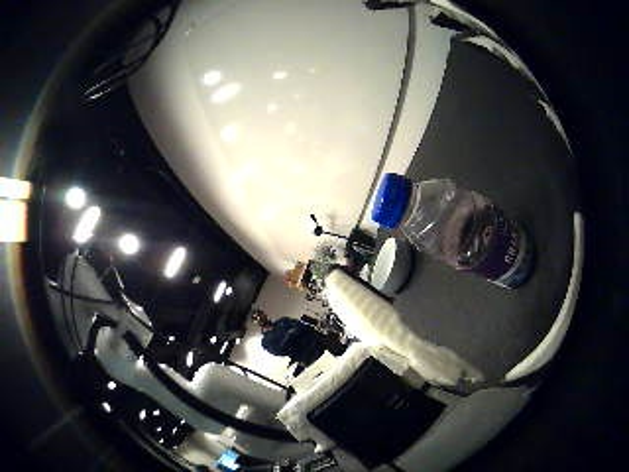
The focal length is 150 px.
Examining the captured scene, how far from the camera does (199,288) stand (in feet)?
10.88

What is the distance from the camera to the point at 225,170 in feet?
4.63

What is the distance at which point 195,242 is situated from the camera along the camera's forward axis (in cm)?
311.2

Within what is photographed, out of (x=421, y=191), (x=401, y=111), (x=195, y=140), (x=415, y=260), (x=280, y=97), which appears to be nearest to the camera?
(x=421, y=191)

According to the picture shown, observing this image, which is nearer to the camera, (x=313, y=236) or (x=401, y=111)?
(x=401, y=111)

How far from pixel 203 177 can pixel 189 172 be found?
1.157ft

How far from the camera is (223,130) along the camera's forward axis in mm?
958

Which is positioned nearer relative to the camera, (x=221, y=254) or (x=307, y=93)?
(x=307, y=93)

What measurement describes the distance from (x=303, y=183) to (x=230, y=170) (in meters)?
0.84

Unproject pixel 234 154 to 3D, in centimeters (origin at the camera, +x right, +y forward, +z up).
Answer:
(-71.9, 116.2, 69.6)

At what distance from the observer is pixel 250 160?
1168 millimetres

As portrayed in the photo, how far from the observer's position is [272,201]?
1.59 metres

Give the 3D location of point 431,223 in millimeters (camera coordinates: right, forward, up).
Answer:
(74, 82, 6)

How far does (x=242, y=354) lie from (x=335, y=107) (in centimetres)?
719.9

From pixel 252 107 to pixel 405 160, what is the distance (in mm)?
963

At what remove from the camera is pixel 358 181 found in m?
0.97

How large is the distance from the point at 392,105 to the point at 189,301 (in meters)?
4.99

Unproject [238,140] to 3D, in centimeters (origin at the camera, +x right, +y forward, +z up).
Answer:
(-61.0, 101.0, 73.0)

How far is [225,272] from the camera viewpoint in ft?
13.78

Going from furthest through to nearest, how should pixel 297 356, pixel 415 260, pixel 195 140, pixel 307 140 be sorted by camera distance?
pixel 297 356, pixel 195 140, pixel 307 140, pixel 415 260

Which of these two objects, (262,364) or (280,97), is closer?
(280,97)

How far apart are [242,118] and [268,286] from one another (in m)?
6.23

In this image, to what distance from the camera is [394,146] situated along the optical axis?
0.67 metres
